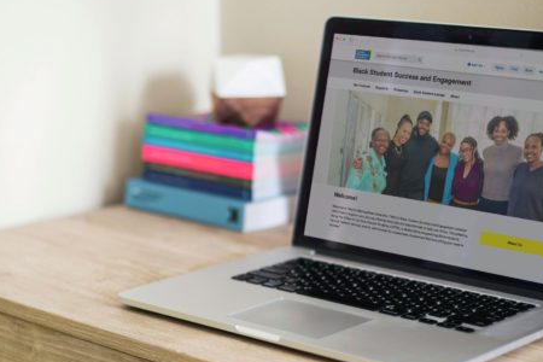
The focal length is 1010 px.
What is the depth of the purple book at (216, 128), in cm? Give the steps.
Edge pixels: (144, 122), (305, 134)
True size ≈ 23.9 cm
Size in the image = √((305 - 144)² + (134 - 122)²) = 161 px
Depth = focal length · true size / size in the image = 1010 · 23.9 / 161 = 149.9 cm
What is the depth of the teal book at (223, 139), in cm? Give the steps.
Edge pixels: (142, 139), (304, 144)
True size ≈ 23.9 cm
Size in the image = √((304 - 142)² + (144 - 139)²) = 162 px
Depth = focal length · true size / size in the image = 1010 · 23.9 / 162 = 149.0 cm
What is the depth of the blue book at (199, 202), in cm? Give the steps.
Edge pixels: (124, 196), (292, 217)
True size ≈ 24.8 cm
Size in the image = √((292 - 124)² + (217 - 196)²) = 169 px
Depth = focal length · true size / size in the image = 1010 · 24.8 / 169 = 148.2 cm
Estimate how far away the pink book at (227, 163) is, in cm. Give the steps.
Edge pixels: (141, 156), (300, 170)
True size ≈ 23.7 cm
Size in the image = √((300 - 141)² + (170 - 156)²) = 160 px
Depth = focal length · true size / size in the image = 1010 · 23.7 / 160 = 149.6 cm
